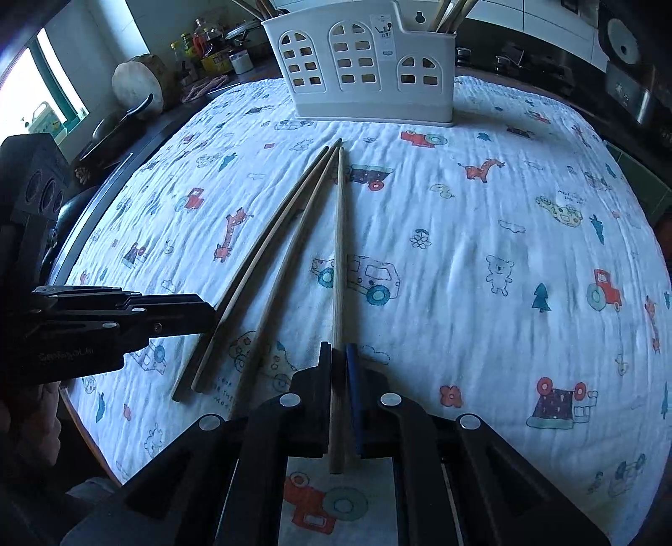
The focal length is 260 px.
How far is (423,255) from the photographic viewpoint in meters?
0.149

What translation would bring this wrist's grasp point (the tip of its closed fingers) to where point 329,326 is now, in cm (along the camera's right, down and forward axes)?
(-0.4, -1.5, 1.0)

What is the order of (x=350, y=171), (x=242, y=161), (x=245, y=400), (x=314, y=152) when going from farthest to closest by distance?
(x=242, y=161) > (x=314, y=152) > (x=350, y=171) > (x=245, y=400)

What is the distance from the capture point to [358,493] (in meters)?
0.095

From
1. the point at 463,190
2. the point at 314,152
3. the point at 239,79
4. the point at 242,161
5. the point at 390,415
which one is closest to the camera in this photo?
the point at 390,415

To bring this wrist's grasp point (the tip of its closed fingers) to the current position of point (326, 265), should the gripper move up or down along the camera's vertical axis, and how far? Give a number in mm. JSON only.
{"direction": "up", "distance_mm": 49}

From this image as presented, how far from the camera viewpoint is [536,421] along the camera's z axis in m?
0.090

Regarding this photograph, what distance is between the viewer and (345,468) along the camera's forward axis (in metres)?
0.102

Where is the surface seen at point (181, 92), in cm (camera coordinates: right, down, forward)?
(-53.3, -67.5, 59.0)

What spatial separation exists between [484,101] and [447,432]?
38.5 cm

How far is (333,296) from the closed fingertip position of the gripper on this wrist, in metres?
0.035

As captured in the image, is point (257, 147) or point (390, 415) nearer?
point (390, 415)

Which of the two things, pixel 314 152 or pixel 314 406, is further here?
pixel 314 152

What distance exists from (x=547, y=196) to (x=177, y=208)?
355 millimetres

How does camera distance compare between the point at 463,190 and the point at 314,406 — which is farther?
the point at 463,190

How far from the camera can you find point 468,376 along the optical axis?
0.369 ft

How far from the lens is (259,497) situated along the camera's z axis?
4.1cm

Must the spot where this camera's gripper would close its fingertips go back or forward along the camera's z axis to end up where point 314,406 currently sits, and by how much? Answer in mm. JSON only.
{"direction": "back", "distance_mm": 51}

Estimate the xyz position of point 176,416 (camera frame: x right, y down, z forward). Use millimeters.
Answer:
(-103, 84, 130)

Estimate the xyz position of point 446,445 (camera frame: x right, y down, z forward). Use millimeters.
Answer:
(34, 49, 63)

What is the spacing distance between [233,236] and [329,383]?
14.7cm

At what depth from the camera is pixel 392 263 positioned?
0.492ft

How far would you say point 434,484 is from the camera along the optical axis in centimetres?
4.4

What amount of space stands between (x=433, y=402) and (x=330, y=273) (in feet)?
0.306

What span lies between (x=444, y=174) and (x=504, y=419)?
17.4 centimetres

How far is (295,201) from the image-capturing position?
0.185 m

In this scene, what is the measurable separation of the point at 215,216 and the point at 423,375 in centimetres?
20.4
